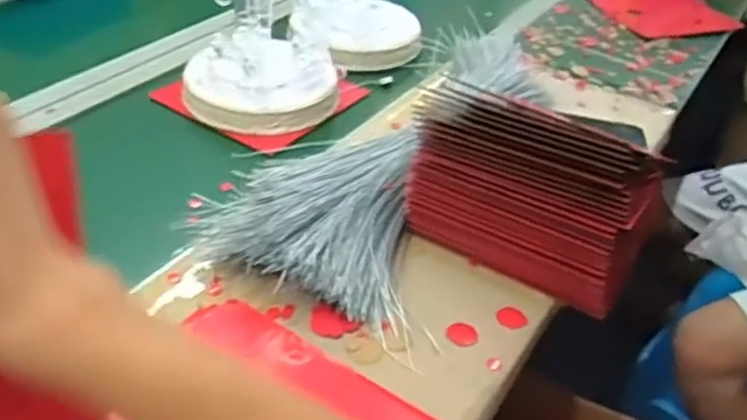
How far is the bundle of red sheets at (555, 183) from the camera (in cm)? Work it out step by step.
Edge pixels: (417, 107), (659, 209)
Physical size ≈ 26.1 cm
Size in the image = √((659 − 417)² + (209 − 107)²) = 263 px
Focal length ≈ 710 px
Depth = focal length × physical size ÷ size in the image = 710 × 26.1 ÷ 263 = 70.5 cm
